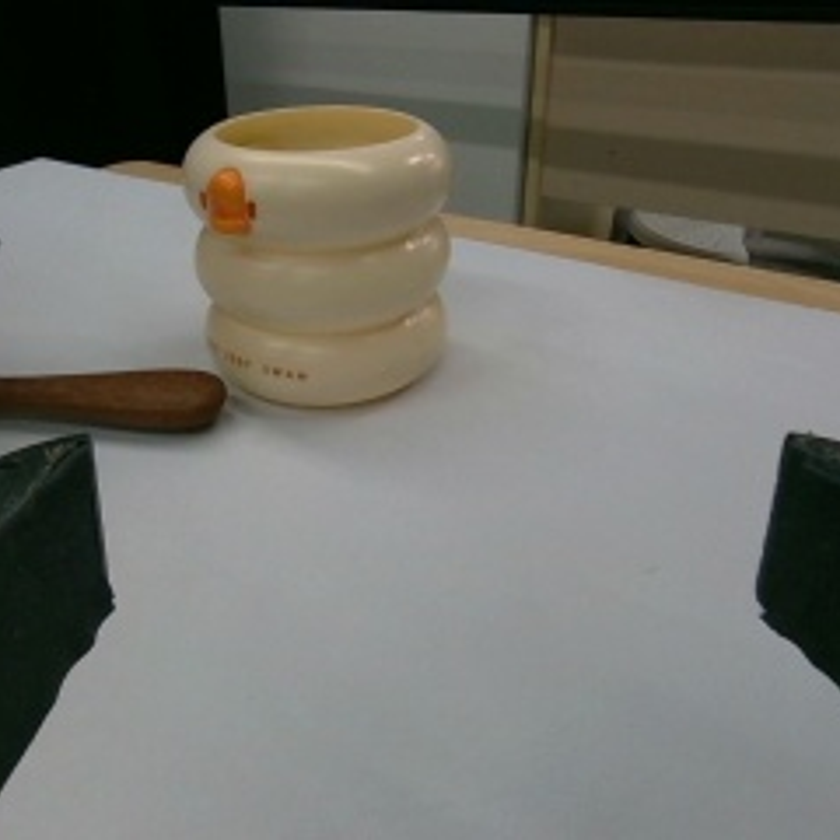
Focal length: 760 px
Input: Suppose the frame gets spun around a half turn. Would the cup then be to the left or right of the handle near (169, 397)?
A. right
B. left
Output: B
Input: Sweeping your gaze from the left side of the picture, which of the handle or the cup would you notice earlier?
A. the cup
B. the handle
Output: B
